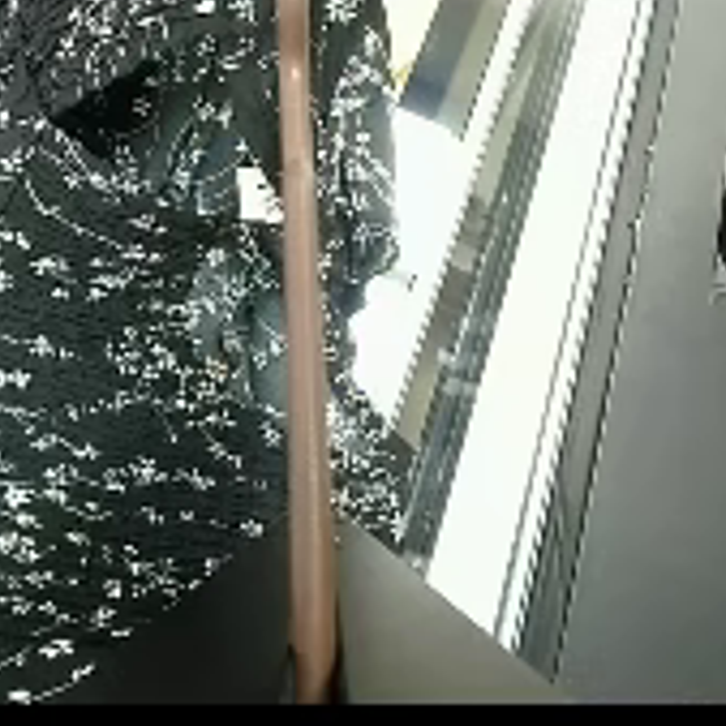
pixel [504, 126] vs pixel [676, 646] farther:
pixel [504, 126]
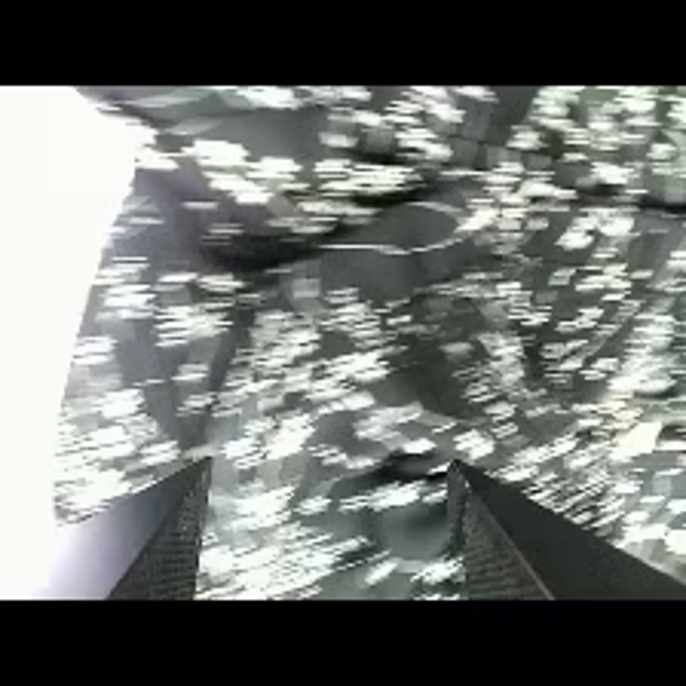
pixel [467, 561] vs pixel [75, 359] farther:
pixel [75, 359]
